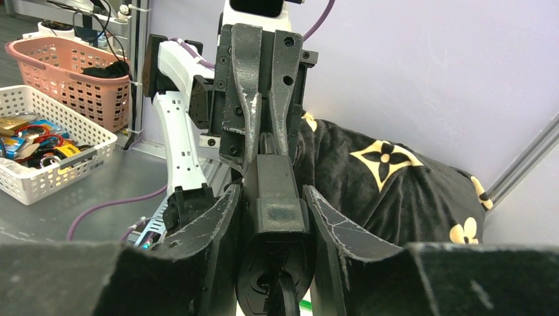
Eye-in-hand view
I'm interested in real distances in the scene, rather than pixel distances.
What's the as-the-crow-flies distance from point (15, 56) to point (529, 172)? About 1.294 m, straight-line.
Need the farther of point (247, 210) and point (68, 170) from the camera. Farther: point (68, 170)
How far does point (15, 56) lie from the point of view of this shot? The depth is 0.659 m.
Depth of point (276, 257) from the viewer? That's 0.097 m.
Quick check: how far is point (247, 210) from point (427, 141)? They're about 0.765 m apart.
